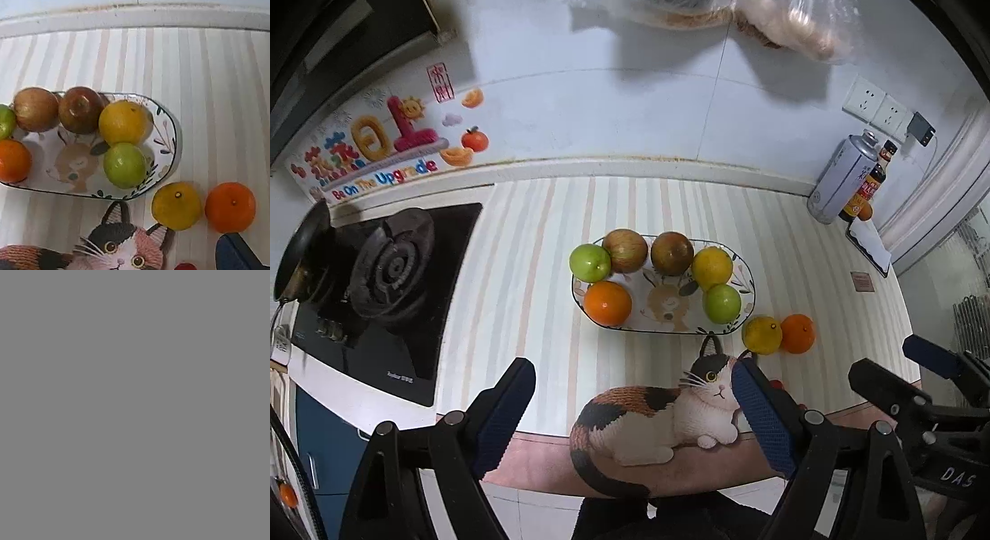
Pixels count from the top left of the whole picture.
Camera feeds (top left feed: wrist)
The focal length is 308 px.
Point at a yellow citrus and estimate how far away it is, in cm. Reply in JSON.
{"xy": [176, 205], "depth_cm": 32.7}
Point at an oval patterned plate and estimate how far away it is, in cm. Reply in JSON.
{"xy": [169, 136], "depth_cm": 39.9}
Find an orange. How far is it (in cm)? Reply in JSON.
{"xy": [229, 207], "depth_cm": 32.2}
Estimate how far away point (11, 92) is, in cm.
51.9
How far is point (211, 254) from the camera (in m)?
0.345
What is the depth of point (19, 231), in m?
0.403
